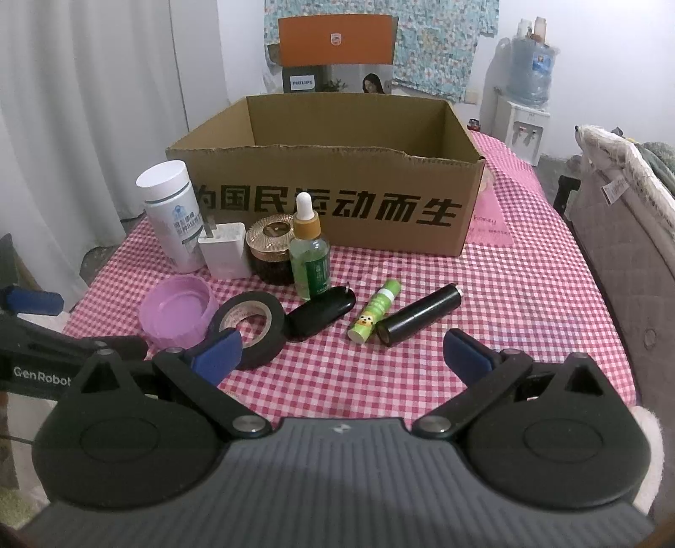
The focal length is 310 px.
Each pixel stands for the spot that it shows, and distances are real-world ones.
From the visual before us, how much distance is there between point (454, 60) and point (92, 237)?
6.682 feet

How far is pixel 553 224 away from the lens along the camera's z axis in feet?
1.106

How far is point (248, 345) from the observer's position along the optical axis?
0.689ft

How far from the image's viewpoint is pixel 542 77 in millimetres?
1197

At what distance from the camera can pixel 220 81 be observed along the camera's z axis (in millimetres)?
1274

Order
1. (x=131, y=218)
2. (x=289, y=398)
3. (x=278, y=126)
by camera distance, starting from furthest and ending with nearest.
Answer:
(x=131, y=218) → (x=278, y=126) → (x=289, y=398)

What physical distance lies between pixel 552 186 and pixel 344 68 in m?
1.209

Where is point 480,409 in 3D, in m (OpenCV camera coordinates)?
(0.031, 0.033, 0.059)

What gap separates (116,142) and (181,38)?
62.3cm

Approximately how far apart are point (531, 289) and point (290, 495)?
0.962 feet

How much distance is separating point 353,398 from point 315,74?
1.230m

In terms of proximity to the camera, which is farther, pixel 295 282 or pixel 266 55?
pixel 266 55

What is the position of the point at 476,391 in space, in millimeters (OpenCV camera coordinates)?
(33, 32, 66)

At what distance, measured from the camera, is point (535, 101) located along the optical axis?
4.269 feet

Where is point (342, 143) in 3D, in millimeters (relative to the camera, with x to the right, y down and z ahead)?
(4, -173, 461)

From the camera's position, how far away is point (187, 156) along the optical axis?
0.267m

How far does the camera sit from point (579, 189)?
2.189ft

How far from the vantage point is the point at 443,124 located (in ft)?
1.362

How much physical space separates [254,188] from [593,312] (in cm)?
35.1

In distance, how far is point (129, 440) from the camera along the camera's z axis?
4.2 cm

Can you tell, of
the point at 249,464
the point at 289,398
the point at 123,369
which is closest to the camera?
the point at 249,464

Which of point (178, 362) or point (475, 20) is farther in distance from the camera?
point (475, 20)

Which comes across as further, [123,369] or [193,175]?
[193,175]
